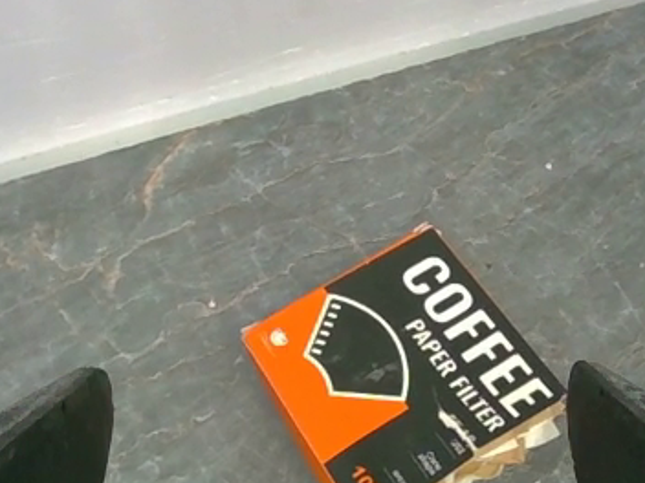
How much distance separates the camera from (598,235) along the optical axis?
527 mm

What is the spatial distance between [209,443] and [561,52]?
15.55 inches

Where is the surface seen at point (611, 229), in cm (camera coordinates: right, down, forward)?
(19.5, -0.8, 52.9)

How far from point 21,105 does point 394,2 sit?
0.284m

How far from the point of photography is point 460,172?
1.849 ft

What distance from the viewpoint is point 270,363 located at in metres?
0.439

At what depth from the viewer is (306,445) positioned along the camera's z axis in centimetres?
41.7

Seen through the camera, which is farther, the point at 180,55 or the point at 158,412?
the point at 180,55

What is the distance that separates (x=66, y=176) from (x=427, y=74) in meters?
0.282

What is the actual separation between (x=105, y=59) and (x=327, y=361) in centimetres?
28.2

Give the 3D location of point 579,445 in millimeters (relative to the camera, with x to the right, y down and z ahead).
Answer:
(46, 36, 137)

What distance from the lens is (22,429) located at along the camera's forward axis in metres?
0.109

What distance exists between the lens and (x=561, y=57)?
2.009ft

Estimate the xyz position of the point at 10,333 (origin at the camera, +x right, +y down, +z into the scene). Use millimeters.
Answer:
(-206, 62, 527)

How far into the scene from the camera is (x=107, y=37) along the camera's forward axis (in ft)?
1.829

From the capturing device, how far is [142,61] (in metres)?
0.581

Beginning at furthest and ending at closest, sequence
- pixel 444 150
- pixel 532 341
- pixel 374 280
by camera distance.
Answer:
pixel 444 150
pixel 532 341
pixel 374 280

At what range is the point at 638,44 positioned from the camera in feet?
2.012

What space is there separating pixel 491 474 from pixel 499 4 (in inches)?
14.68

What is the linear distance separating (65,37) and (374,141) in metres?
0.225

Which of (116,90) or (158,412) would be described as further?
(116,90)

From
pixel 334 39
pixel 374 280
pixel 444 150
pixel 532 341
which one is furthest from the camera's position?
pixel 334 39

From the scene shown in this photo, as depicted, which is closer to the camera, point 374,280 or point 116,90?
point 374,280
